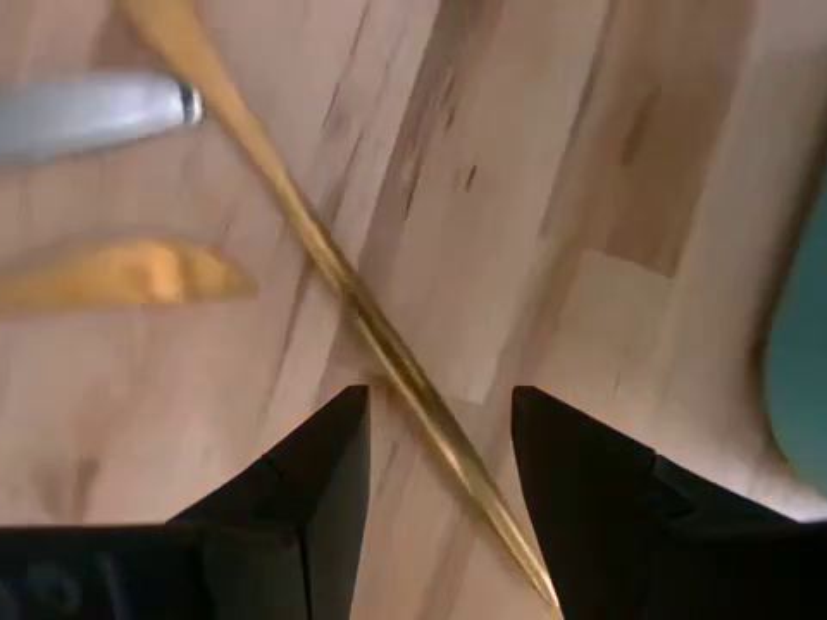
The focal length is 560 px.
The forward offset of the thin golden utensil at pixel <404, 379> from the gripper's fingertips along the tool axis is 1.4 inches.
